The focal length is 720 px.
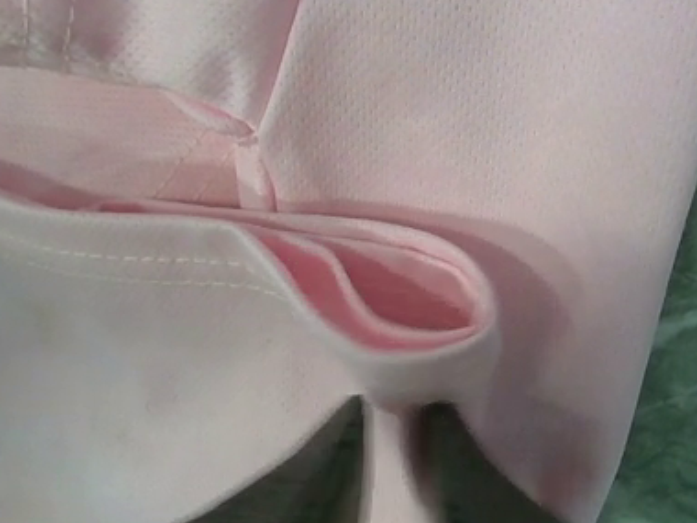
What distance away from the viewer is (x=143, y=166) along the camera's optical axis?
6.30 inches

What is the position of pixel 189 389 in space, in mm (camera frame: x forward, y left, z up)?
(172, 37, -30)

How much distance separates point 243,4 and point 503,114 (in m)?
0.046

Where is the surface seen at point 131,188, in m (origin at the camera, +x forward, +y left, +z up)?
(0.162, 0.046, 0.015)

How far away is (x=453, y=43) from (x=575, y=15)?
0.066 ft

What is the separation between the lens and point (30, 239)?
16.5cm

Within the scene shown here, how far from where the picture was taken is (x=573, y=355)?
0.132 m

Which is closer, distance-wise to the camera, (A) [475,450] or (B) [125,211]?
(A) [475,450]

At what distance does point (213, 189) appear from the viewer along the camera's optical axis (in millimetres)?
154

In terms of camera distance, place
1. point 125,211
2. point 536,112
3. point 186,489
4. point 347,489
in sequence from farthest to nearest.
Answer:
point 186,489 > point 125,211 > point 536,112 > point 347,489

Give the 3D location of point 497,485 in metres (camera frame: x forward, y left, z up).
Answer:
(0.092, -0.020, -0.029)

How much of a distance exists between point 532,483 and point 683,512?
3.1 cm

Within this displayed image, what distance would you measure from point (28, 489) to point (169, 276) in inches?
4.02

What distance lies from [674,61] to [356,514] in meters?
0.087

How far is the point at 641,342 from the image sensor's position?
127mm

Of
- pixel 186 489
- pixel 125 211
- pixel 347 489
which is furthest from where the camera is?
pixel 186 489

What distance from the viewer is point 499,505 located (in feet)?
0.278

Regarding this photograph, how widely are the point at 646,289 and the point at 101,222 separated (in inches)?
4.23

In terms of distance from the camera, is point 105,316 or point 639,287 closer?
point 639,287

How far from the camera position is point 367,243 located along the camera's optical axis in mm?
137

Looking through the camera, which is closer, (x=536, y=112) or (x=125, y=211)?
(x=536, y=112)

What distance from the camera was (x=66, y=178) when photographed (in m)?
0.168

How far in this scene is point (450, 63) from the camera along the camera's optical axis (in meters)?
0.125
